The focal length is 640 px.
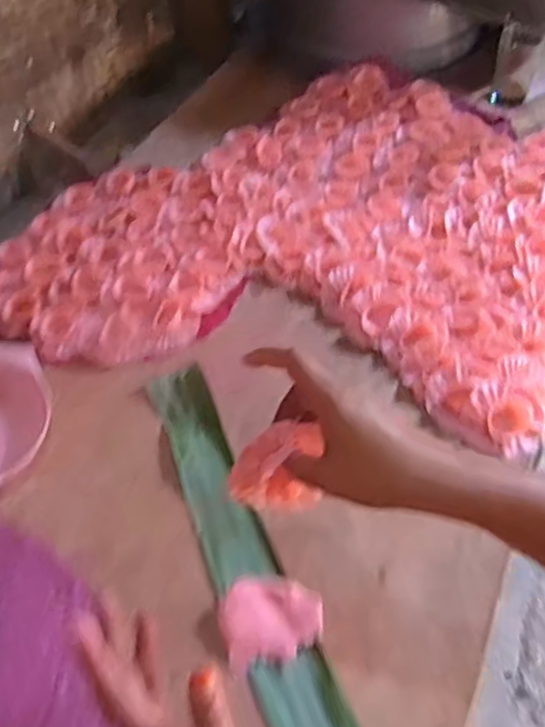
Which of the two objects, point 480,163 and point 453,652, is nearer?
point 453,652

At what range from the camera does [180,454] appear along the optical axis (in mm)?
634

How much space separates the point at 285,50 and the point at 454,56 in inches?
11.16

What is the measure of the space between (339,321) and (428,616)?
32.9 cm

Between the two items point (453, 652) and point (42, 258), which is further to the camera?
point (42, 258)

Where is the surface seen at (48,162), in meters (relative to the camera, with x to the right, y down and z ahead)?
(-0.366, -0.329, 1.033)

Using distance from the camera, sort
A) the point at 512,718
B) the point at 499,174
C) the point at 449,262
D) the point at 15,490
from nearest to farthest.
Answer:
the point at 15,490 → the point at 449,262 → the point at 499,174 → the point at 512,718

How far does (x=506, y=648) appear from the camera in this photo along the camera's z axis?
4.618 feet

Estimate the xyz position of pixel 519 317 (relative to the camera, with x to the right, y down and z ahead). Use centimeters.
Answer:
(27.2, -5.2, 70.8)

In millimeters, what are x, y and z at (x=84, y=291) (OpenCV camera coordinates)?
(-223, -86, 756)

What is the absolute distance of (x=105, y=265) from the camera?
2.564 feet

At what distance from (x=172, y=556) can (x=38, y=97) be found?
0.763m

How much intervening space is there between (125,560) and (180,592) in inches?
2.39

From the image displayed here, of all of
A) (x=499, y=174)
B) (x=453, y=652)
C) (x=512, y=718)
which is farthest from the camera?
(x=512, y=718)

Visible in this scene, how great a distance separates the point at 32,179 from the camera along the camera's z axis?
1.014 m

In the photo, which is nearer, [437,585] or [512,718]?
[437,585]

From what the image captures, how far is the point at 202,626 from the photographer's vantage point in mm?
535

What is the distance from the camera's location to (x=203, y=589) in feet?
1.823

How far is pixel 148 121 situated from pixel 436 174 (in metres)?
0.612

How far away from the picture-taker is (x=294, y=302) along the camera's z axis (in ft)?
2.448

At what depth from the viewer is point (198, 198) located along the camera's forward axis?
2.801 ft

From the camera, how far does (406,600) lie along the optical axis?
54.2 centimetres

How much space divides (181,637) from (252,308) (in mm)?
355
